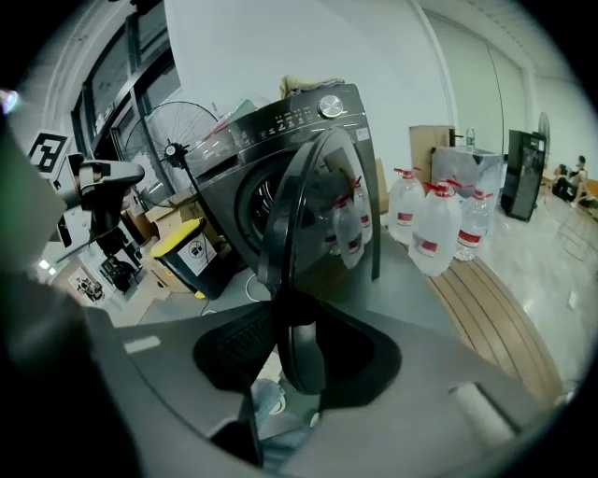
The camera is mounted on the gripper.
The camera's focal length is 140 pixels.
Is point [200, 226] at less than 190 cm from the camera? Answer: Yes
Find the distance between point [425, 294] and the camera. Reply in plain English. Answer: The depth at point [425, 294] is 52.1 cm.
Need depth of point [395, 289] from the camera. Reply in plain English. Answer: Seen from the camera, point [395, 289] lies at a depth of 60.8 cm.
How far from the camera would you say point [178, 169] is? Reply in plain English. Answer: From the lens, point [178, 169] is about 124.6 cm away.
